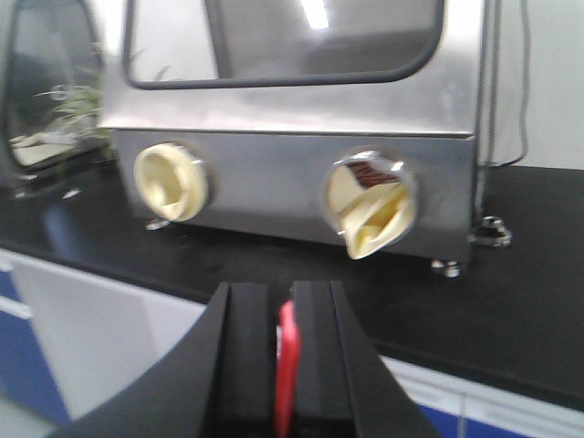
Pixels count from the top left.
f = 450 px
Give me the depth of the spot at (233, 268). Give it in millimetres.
789 mm
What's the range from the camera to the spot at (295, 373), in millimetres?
85 mm
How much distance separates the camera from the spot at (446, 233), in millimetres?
668 mm
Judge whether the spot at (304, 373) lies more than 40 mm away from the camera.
yes
